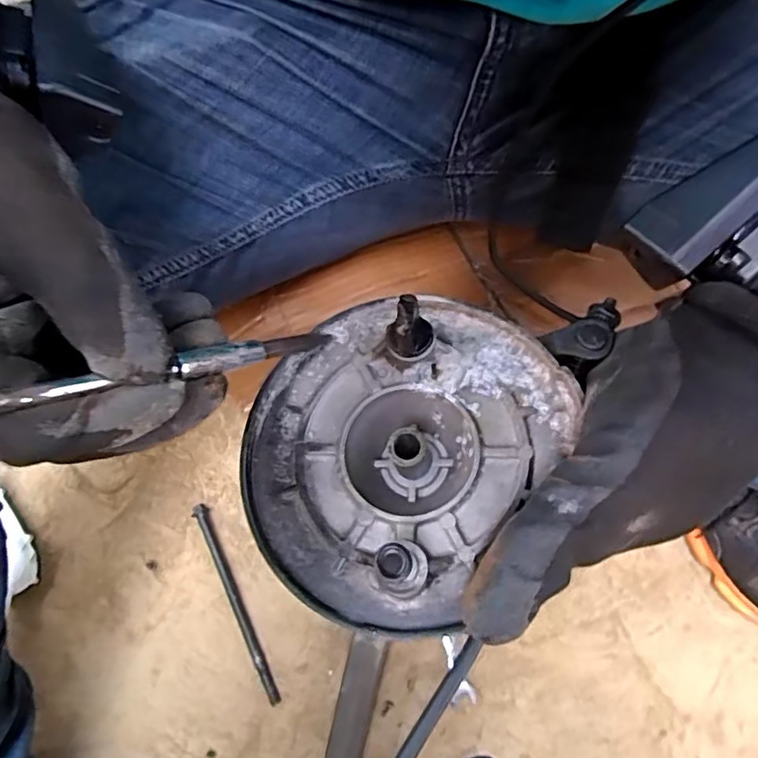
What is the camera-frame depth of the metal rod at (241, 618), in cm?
53.2
